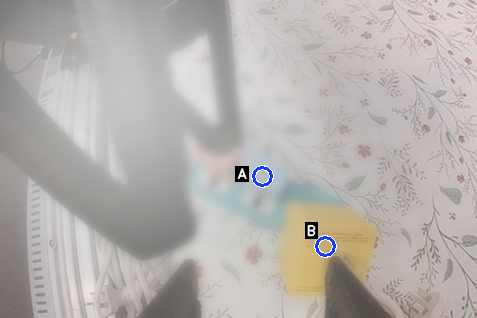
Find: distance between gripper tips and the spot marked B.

11.4 centimetres

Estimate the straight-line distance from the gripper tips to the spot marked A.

15.5 centimetres

